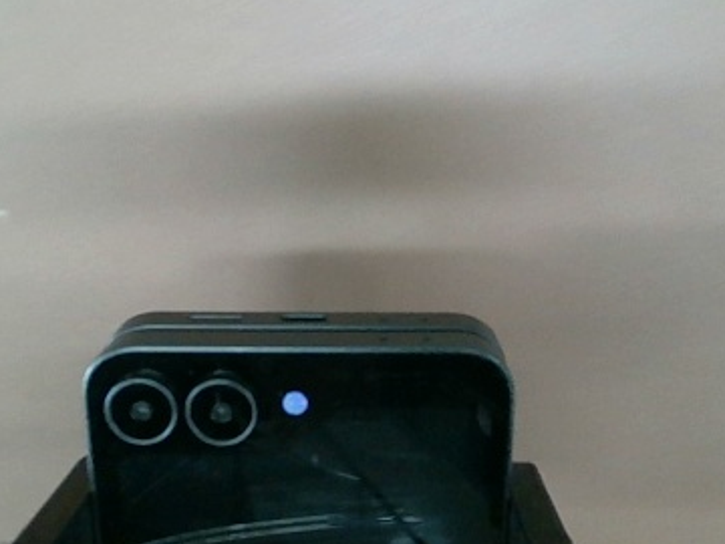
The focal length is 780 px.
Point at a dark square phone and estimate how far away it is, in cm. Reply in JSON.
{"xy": [299, 468], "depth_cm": 12.9}
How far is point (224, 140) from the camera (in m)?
0.227
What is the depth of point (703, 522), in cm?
23.9
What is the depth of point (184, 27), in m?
0.222
